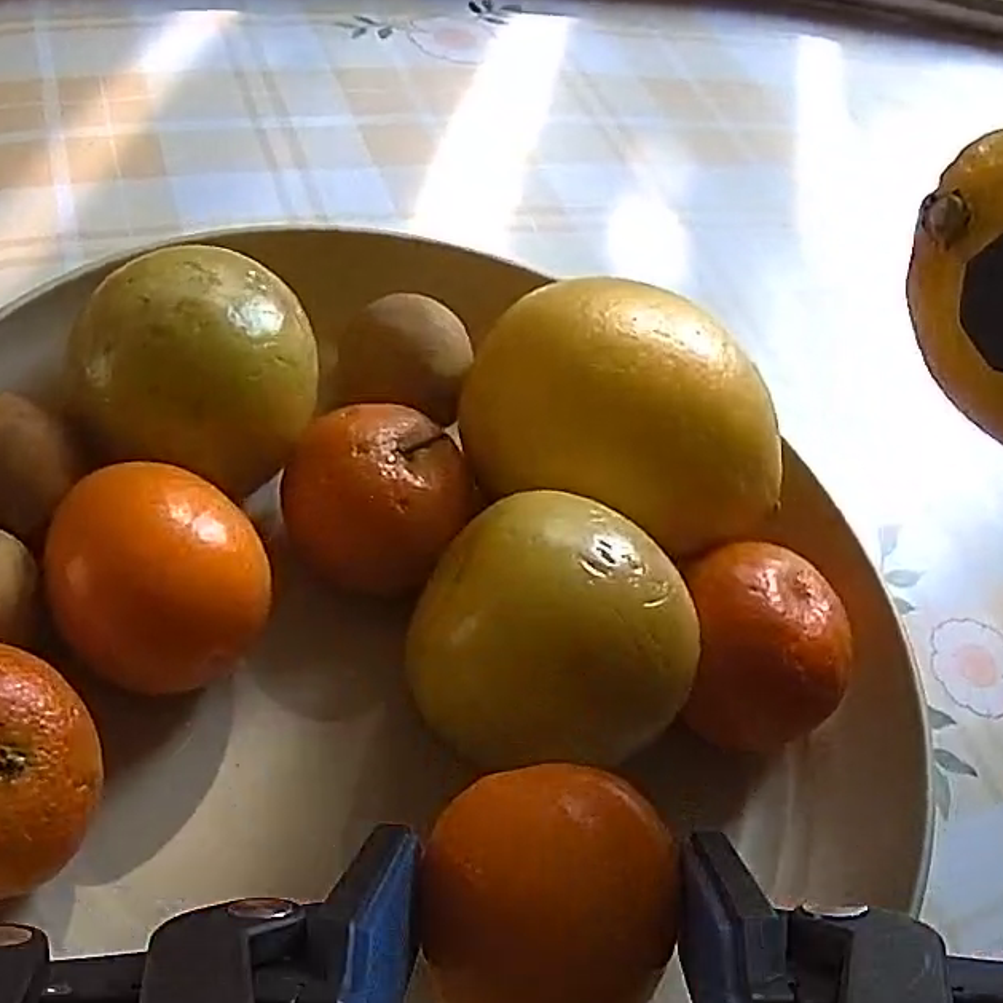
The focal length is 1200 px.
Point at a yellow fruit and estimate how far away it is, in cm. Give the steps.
Location: (605, 389)
Opposite edges: (475, 357), (781, 462)
Size in the image = √((781 - 475)² + (462 - 357)²) = 324 px
Real size ≈ 5.9 cm
Depth = focal length × real size / size in the image = 1200 × 5.9 / 324 = 21.9 cm
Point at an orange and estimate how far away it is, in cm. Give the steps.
Location: (152, 570)
Opposite edges: (76, 652), (229, 500)
Size in the image = √((229 - 76)² + (652 - 500)²) = 216 px
Real size ≈ 3.3 cm
Depth = focal length × real size / size in the image = 1200 × 3.3 / 216 = 18.3 cm
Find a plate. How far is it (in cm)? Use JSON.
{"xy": [241, 786], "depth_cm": 18.8}
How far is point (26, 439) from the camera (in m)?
0.184
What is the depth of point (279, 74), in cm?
31.2
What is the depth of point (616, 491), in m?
0.204
